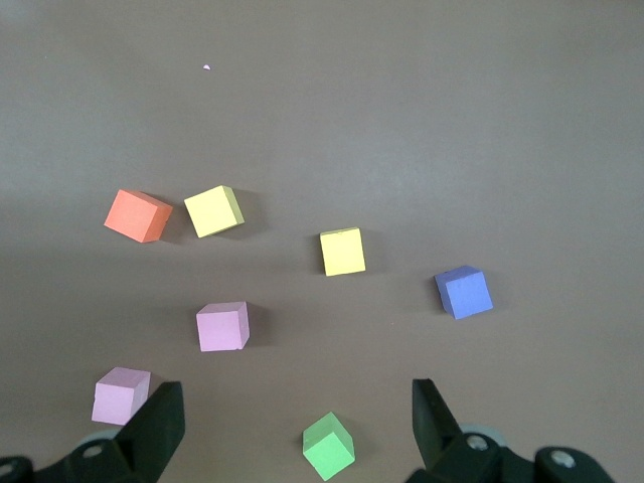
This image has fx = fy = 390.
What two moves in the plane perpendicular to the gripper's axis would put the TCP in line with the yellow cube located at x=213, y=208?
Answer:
Left by 14.5 centimeters, up by 6.3 centimeters
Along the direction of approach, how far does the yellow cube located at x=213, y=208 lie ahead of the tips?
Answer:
40.8 centimeters
